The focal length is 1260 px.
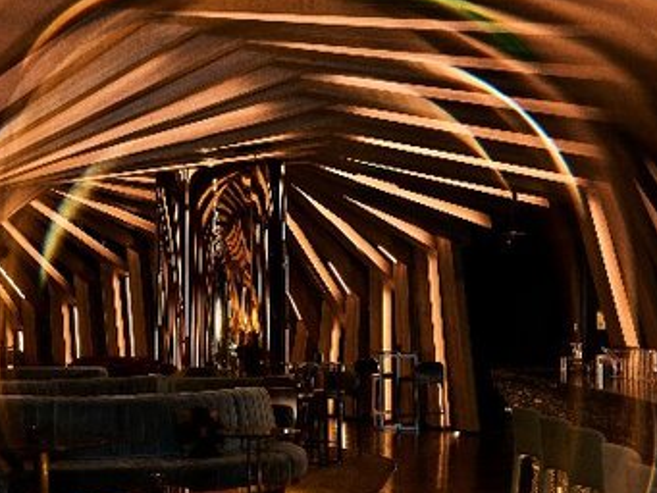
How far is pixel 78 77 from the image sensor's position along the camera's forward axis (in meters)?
9.14

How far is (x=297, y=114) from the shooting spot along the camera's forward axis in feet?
36.4

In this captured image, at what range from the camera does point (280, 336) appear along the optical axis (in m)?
13.4

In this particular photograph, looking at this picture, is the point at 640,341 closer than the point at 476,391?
Yes

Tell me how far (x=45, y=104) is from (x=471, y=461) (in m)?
5.04

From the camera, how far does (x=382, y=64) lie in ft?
29.7

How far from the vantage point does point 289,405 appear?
11.9 meters

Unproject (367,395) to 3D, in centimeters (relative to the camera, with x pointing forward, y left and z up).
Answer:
(1617, -50, -193)

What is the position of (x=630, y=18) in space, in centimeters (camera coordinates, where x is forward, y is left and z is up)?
(679, -159, 119)

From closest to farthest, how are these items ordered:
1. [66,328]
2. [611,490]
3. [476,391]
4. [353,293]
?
[611,490], [476,391], [353,293], [66,328]

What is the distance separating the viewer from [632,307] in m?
10.8

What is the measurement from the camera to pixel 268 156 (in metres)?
12.9

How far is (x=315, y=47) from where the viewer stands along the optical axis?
868cm

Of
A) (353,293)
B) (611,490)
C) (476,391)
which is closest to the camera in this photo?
(611,490)

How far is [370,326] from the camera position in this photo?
16.8m

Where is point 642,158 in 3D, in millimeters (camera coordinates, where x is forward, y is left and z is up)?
(9439, -2315, 636)

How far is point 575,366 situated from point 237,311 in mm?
6455

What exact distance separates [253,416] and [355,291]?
296 inches

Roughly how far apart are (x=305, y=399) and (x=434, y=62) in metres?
5.03

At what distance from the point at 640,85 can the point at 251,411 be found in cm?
395

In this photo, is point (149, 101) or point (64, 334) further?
point (64, 334)

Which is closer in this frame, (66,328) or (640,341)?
(640,341)

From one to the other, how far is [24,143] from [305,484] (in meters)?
3.94
